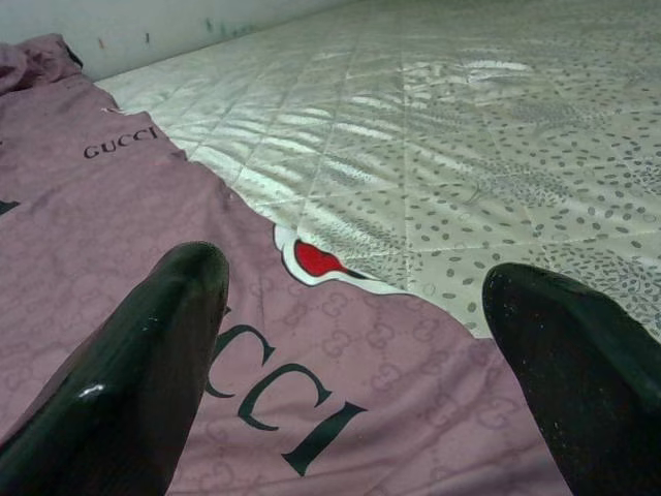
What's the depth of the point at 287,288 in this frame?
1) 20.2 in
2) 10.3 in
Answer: 2
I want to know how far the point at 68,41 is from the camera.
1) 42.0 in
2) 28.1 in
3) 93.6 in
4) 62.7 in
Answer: 1
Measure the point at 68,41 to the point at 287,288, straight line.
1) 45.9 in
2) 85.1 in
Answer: 1
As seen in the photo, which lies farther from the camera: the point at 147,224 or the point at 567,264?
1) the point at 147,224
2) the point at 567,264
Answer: 1
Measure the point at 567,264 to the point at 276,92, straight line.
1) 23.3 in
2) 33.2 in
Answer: 1
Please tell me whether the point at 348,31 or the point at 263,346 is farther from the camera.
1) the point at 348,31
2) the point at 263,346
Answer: 1
